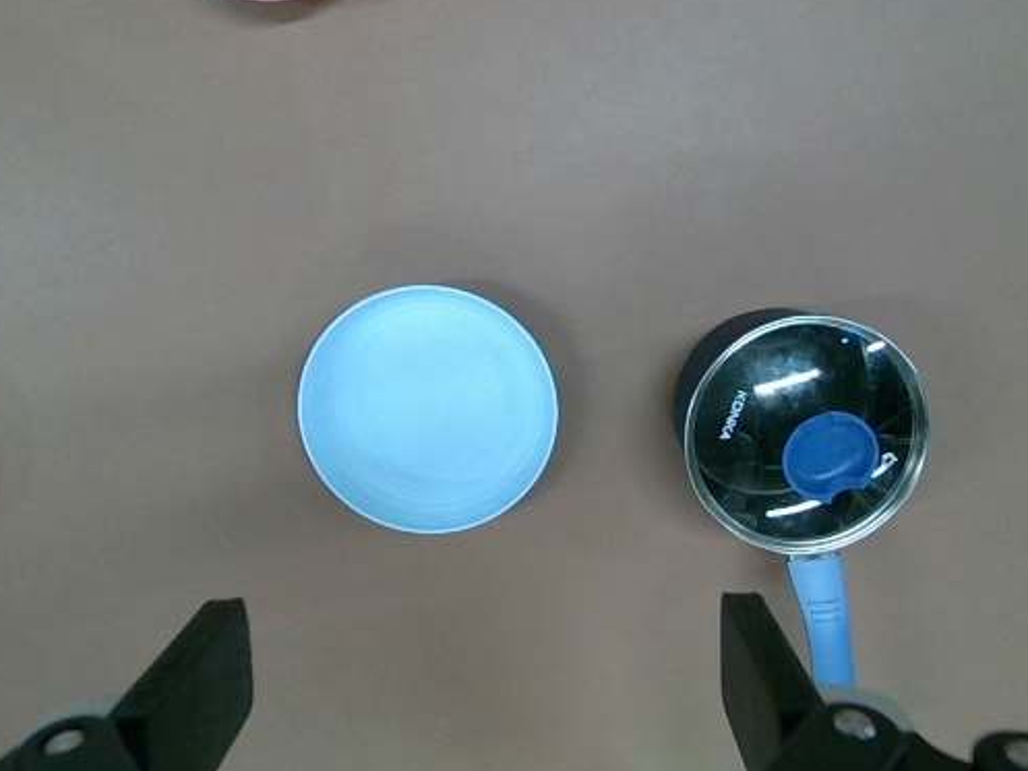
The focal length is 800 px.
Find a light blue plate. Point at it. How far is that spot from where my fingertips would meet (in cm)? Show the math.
Where the fingertips would meet: at (486, 610), depth ≈ 16.4 cm
Light blue plate: at (425, 387), depth ≈ 63.4 cm
Ahead = object depth - fingertip depth = 63.4 - 16.4 = 47.0 cm
Right of the fingertips ≈ -7.9 cm
Down from the fingertips ≈ -0.6 cm
Straight-line distance = √(ahead² + right² + down²) = √(47.0² + (-7.9)² + (-0.6)²) = 47.7 cm
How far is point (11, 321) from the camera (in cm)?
62.9
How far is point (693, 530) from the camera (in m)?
0.655
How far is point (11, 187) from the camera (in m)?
0.615
